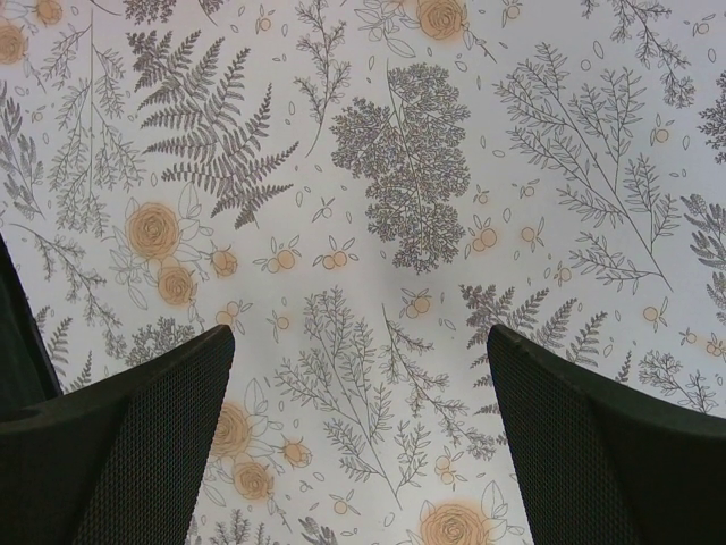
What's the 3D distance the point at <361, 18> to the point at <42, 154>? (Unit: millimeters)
roughly 247 mm
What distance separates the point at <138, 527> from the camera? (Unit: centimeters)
roughly 8.8 cm
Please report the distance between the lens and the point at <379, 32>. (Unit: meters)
roughly 0.283 m
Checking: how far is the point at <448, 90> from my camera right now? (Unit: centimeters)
roughly 27.9 cm
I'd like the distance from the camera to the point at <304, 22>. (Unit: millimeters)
roughly 289 mm
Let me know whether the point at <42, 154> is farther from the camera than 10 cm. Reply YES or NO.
YES
